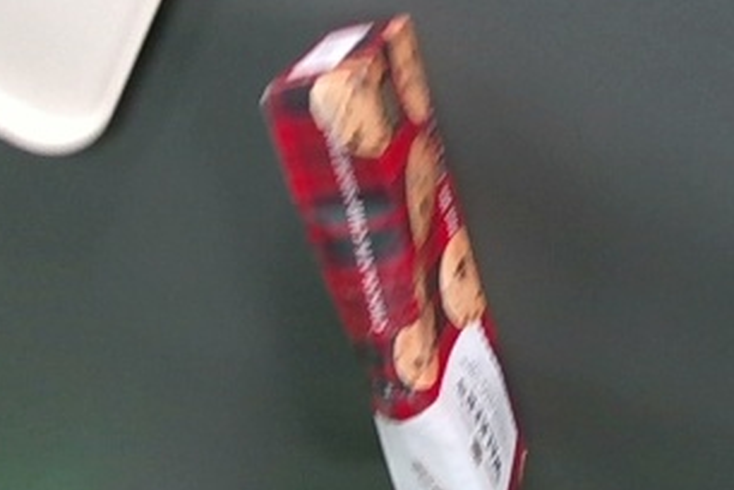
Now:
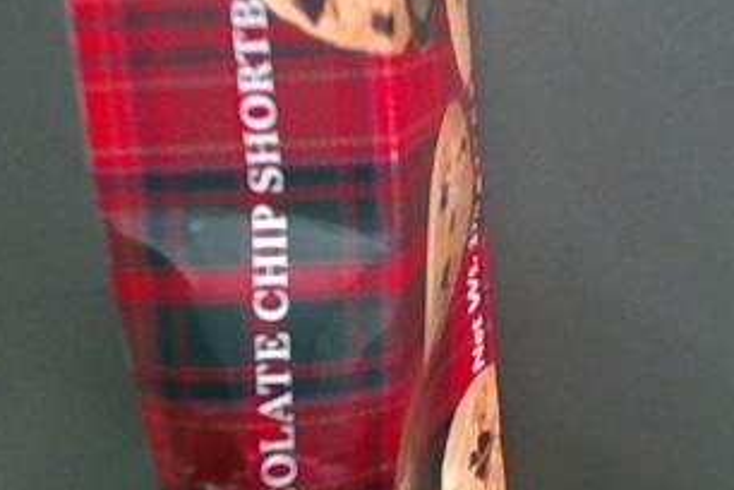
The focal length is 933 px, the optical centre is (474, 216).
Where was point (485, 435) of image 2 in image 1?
[462, 261]
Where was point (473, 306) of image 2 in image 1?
[445, 207]
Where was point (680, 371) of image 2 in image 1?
[551, 220]
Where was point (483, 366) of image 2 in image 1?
[457, 231]
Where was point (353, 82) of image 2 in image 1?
[372, 164]
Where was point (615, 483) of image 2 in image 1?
[530, 274]
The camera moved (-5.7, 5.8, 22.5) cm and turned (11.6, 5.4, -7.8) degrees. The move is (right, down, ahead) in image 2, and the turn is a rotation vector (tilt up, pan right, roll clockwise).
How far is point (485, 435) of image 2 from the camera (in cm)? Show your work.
Match in image 1: (462, 261)
Lens distortion: small
Without the rotation = (462, 261) rotated by (-11.6, -5.4, 7.8) degrees = (352, 447)
Disparity in x = 352 - 485 = -133 px
Pixels from centre = 352 - 474 = -122 px
Depth = (focal length * move right - pixels from centre * move ahead) / disparity = (933 * (-5.7) - (-122) * 22.5) / (-133) = (-5318.1 - (-2745)) / (-133) = -2573.1 / (-133) = 19.3 cm
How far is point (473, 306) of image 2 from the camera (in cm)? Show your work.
Match in image 1: (445, 207)
Lens distortion: small
Without the rotation = (445, 207) rotated by (-11.6, -5.4, 7.8) degrees = (344, 388)
Disparity in x = 344 - 473 = -129 px
Pixels from centre = 344 - 474 = -130 px
Depth = (focal length * move right - pixels from centre * move ahead) / disparity = (933 * (-5.7) - (-130) * 22.5) / (-129) = (-5318.1 - (-2925)) / (-129) = -2393.1 / (-129) = 18.6 cm
